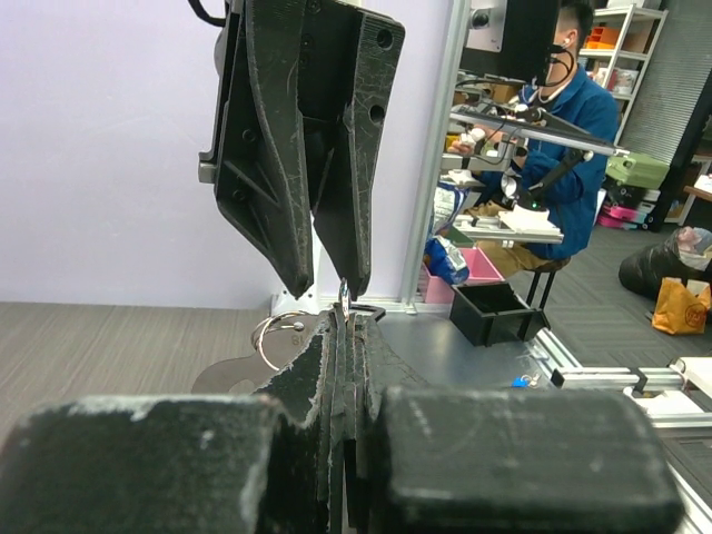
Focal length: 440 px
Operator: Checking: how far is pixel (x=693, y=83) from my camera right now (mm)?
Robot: 3959 mm
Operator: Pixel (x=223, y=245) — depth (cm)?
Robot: 86.4 cm
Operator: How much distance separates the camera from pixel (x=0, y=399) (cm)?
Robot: 60.8 cm
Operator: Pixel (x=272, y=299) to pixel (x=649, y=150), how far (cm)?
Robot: 474.7 cm
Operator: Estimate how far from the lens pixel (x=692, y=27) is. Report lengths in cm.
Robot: 394.5 cm
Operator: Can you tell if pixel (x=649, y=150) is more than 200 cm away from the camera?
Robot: yes
